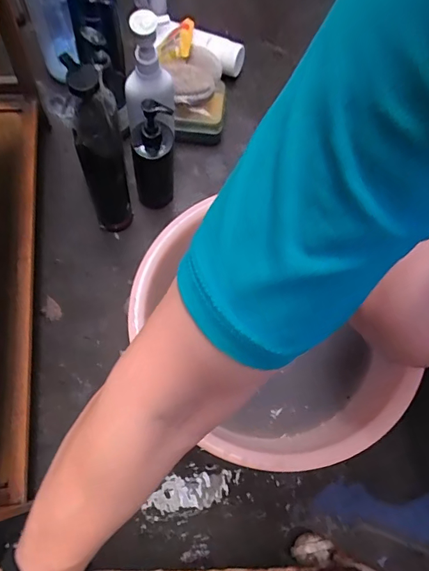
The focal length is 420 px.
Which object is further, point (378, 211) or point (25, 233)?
point (25, 233)

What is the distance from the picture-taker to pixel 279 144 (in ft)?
0.573

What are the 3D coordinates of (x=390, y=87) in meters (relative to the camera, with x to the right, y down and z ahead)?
(0.051, -0.055, 0.146)

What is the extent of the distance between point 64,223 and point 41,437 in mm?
364

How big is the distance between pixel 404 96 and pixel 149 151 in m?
0.554

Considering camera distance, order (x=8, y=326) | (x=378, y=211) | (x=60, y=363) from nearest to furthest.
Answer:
(x=378, y=211), (x=8, y=326), (x=60, y=363)

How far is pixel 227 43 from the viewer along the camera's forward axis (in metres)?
0.875

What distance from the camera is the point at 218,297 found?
0.191 metres

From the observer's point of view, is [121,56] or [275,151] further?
[121,56]

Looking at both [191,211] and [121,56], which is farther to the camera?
[121,56]

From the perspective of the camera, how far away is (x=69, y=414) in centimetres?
61.4

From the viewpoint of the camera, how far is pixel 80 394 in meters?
0.626

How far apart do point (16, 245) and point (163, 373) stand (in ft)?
1.735

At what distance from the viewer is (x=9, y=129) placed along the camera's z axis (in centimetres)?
73.5

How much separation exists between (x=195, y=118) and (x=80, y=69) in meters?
0.322

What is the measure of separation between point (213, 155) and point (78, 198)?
25.8cm

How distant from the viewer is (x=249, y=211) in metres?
0.183

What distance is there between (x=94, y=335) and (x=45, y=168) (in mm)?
304

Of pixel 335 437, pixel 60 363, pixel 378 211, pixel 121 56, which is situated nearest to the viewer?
pixel 378 211

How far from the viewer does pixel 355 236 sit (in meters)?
0.166

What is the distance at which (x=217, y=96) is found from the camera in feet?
2.665

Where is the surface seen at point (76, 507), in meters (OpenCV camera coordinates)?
(-0.089, 0.142, 0.240)

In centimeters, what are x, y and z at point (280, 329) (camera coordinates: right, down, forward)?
(2.8, 2.1, 18.8)
